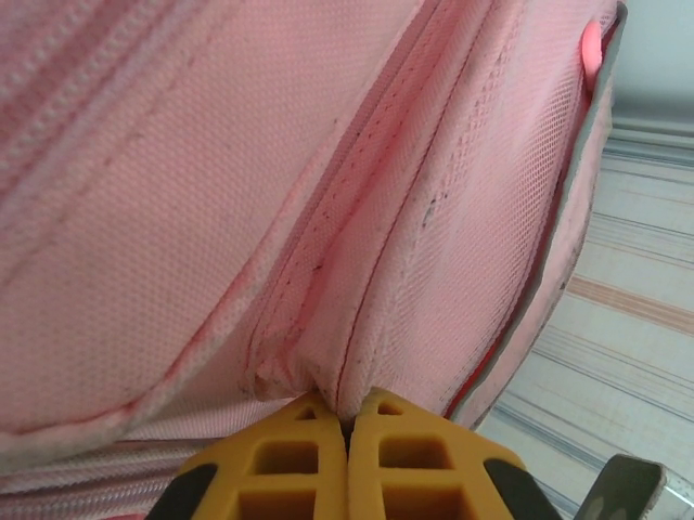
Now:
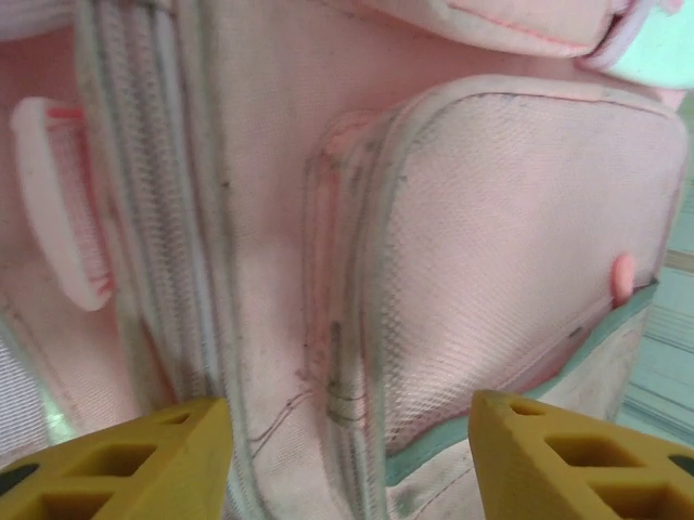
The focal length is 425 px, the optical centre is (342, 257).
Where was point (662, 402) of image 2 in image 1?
[542, 414]
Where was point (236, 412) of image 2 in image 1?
moved
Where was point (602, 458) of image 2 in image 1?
on the gripper
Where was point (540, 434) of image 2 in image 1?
on the gripper
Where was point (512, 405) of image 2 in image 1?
on the gripper
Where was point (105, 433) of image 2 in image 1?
on the gripper
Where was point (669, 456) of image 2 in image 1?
on the gripper
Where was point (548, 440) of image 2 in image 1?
on the gripper
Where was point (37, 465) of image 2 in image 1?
on the gripper
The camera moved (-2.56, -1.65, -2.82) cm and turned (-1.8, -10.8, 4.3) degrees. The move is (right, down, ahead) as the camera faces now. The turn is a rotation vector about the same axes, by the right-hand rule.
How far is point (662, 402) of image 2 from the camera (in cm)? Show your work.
Same point in image 1: (542, 414)
Lens distortion: small
Without the rotation = (542, 414) rotated by (1.8, 10.8, -4.3) degrees = (660, 397)
Shift in y = 397 − 402 = -5 px, too small to triangulate
Depth by eye ≈ 59.2 cm
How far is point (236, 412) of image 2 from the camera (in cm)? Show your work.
Same point in image 1: it moved, so can't triangulate
Depth by eye ≈ 9.5 cm
